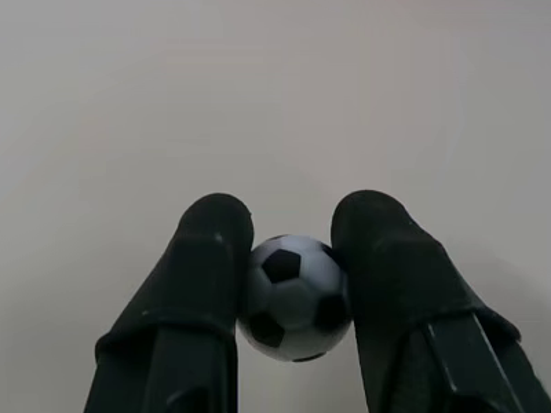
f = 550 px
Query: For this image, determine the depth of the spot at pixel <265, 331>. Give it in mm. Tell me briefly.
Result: Around 84 millimeters.
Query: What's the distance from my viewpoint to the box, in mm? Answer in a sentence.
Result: I'd need a view that shows the box, and this one doesn't.
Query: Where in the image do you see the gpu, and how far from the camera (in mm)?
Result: No gpu in view, so I can't say.
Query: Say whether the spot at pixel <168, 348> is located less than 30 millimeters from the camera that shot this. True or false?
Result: false
